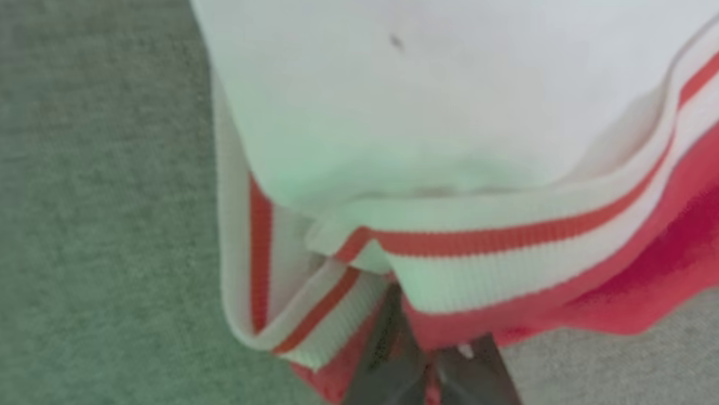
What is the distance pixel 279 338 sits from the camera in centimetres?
9.2

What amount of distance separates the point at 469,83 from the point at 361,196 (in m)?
0.025

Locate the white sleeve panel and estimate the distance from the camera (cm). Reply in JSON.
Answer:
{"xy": [450, 20], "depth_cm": 7.9}

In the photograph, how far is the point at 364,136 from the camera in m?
0.082

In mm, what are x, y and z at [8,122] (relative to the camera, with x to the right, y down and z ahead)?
(-47, -11, 77)

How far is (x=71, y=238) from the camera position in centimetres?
8.3

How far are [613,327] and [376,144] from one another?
66mm

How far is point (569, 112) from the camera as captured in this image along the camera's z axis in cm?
8.6

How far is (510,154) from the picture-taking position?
0.281ft

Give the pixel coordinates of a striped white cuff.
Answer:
(506, 250)

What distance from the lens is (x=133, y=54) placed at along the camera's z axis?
7.7cm

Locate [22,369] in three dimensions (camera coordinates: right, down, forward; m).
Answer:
(-0.052, 0.026, 0.089)

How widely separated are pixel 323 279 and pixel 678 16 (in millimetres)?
76

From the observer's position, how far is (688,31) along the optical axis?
85 mm

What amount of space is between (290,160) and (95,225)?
1.17 inches

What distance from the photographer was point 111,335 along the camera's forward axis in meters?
0.089
